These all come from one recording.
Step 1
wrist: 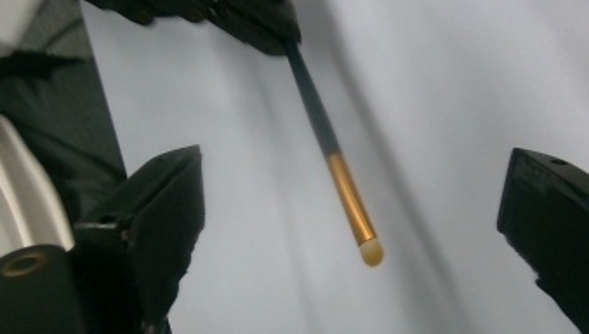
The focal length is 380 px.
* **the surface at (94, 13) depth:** 11.4 in
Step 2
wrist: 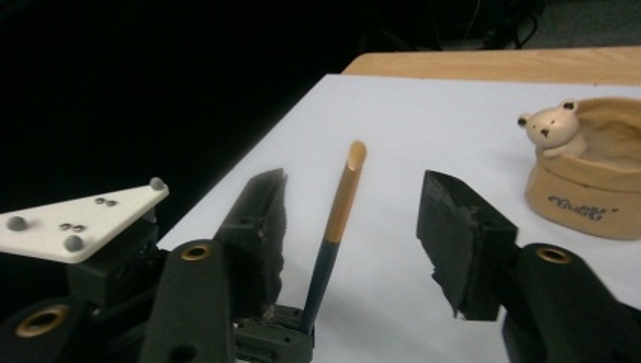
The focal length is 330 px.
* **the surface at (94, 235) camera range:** 5.9 in
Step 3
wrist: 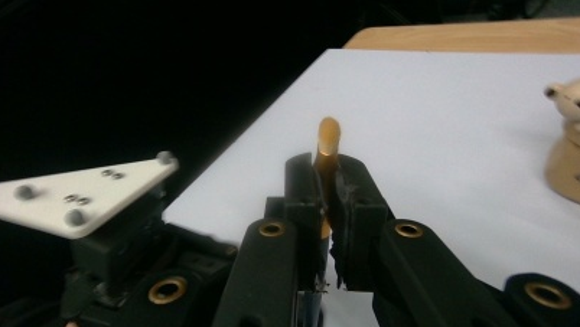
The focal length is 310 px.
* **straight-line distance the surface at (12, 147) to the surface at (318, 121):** 26.5 in
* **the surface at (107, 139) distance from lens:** 32.0 in
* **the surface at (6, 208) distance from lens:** 5.8 in
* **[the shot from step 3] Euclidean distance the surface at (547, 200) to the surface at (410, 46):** 13.3 in
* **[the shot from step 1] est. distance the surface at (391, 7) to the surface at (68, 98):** 11.2 in
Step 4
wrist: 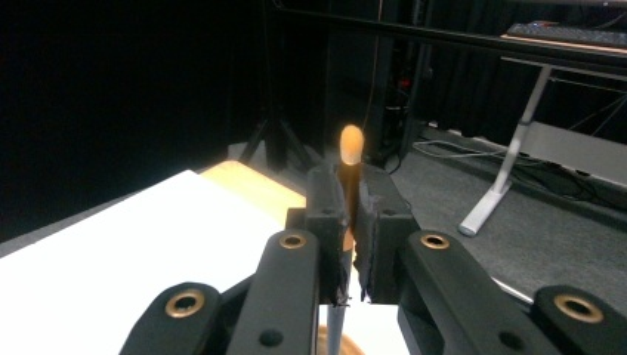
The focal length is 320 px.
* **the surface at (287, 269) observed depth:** 2.4 in
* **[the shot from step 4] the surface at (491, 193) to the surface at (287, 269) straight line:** 65.2 in
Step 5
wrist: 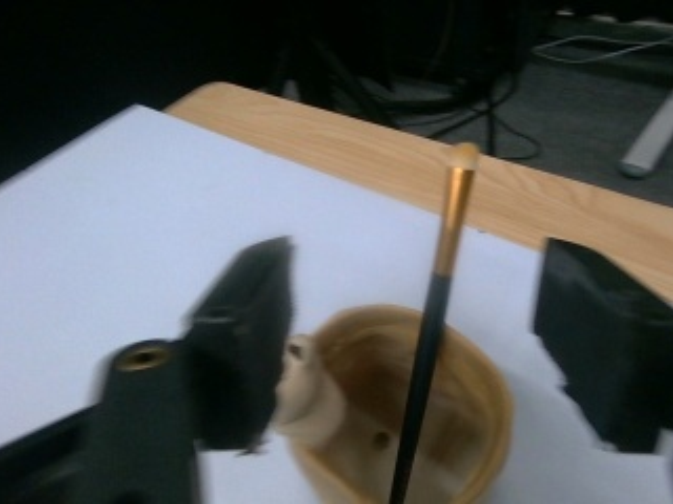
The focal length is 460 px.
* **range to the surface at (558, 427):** 7.9 in
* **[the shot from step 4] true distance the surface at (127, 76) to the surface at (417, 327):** 44.6 in
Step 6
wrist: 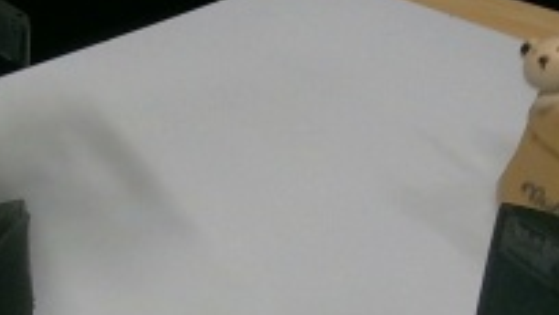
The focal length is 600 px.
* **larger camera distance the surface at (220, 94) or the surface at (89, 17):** the surface at (89, 17)
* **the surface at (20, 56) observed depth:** 11.3 in
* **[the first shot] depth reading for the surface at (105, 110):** 12.8 in
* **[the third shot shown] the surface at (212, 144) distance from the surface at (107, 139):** 12.7 in
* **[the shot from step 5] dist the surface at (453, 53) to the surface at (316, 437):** 57.0 in
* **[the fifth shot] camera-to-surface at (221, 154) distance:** 16.0 in
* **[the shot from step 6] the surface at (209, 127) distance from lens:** 17.2 in
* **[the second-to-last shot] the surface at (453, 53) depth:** 54.1 in
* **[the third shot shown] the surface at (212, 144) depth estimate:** 41.4 in
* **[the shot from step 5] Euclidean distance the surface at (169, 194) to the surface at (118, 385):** 13.3 in
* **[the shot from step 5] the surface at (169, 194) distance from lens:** 15.0 in
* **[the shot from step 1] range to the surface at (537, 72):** 9.0 in
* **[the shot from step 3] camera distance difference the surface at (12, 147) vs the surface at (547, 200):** 16.9 in
